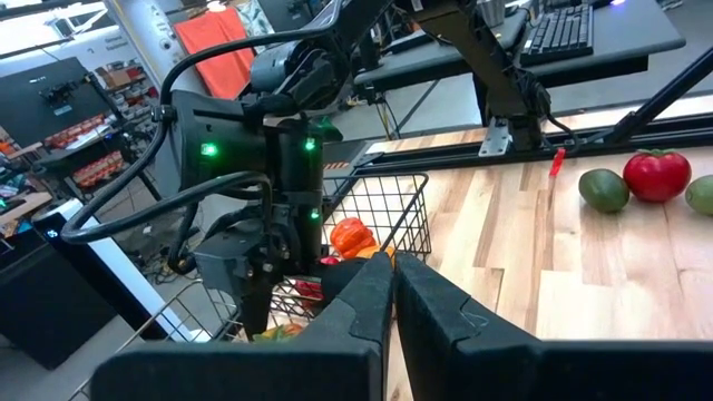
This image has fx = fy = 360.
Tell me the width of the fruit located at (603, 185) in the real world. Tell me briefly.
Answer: Around 6.3 cm across.
